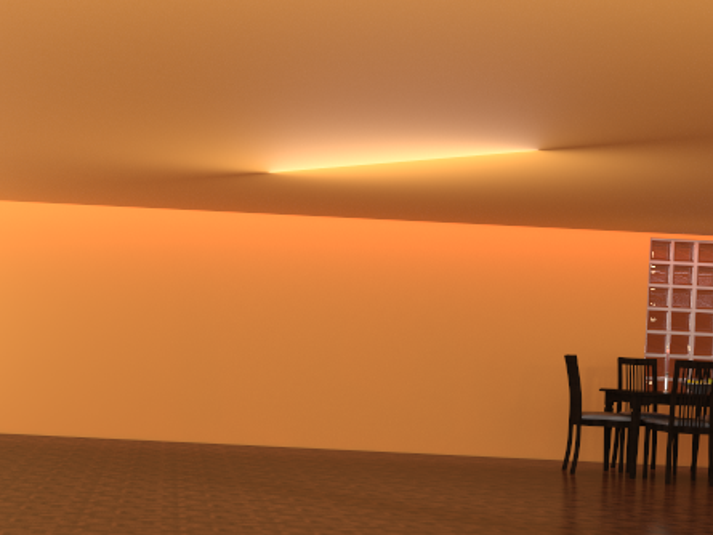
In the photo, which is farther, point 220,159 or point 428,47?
point 220,159

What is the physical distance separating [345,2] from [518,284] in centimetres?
722

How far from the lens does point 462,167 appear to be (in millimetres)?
7331

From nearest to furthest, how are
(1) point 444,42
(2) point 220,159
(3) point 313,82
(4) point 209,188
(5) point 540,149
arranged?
(1) point 444,42 < (3) point 313,82 < (5) point 540,149 < (2) point 220,159 < (4) point 209,188

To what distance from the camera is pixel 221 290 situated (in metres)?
10.7

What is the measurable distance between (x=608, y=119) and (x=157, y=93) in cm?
176

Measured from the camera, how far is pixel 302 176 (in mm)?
7986

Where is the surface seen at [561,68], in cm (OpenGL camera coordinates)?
(65, 64, -474)

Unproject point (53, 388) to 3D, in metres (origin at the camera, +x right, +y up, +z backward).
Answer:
(-2.27, -0.91, -10.48)

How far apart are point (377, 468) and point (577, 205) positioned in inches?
82.0

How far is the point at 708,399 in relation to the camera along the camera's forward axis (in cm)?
968

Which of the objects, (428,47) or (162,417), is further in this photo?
(162,417)

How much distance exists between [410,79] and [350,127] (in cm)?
115

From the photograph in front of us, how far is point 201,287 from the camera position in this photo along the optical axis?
1067 cm

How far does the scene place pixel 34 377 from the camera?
10.5 meters

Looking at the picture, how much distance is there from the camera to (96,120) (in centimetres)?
616

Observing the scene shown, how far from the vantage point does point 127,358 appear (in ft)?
34.7

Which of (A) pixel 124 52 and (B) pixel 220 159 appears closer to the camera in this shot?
(A) pixel 124 52

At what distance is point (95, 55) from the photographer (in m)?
4.72

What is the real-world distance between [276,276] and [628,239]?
268cm

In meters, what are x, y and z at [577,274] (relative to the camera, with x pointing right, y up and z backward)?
(1.65, -0.06, -11.04)

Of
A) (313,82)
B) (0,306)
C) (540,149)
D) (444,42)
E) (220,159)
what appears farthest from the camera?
(0,306)

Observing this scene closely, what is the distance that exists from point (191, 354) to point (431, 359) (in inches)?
71.5
